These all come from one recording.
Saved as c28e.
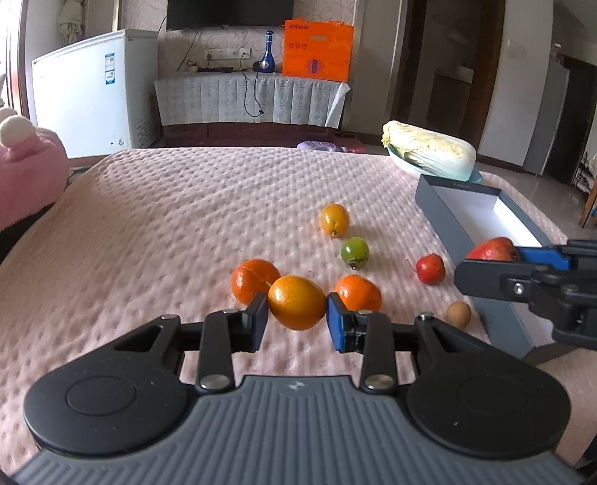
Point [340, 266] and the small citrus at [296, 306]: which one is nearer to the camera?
small citrus at [296, 306]
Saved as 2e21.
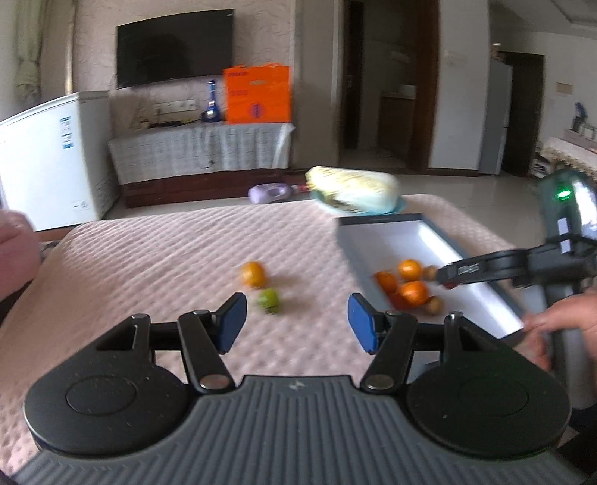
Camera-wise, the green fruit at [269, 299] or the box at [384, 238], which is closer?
green fruit
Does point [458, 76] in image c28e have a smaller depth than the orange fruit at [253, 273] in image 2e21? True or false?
false
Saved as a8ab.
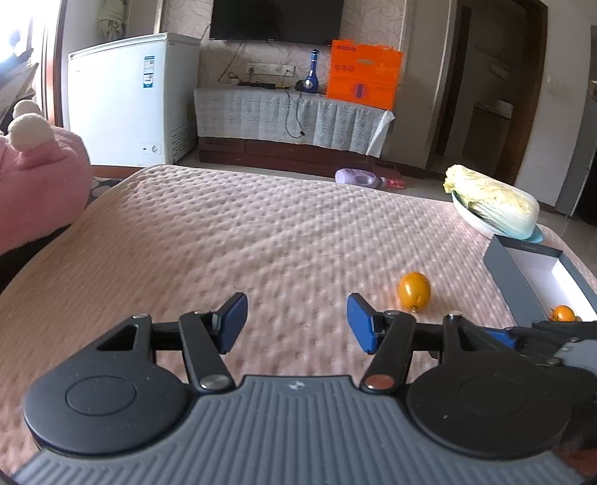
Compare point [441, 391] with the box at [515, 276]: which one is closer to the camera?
point [441, 391]
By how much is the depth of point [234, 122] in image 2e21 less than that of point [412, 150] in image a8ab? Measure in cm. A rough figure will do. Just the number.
33
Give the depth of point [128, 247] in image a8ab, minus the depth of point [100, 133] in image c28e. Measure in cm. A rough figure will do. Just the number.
-109
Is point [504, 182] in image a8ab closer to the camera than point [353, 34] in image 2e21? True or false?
true
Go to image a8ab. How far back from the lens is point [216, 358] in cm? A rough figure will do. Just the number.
7
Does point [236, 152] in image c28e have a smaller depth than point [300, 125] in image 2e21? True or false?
true
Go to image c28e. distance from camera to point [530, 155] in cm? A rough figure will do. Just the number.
230
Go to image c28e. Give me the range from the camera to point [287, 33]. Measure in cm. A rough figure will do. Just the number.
132
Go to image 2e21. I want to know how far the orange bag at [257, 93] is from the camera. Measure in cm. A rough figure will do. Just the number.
157
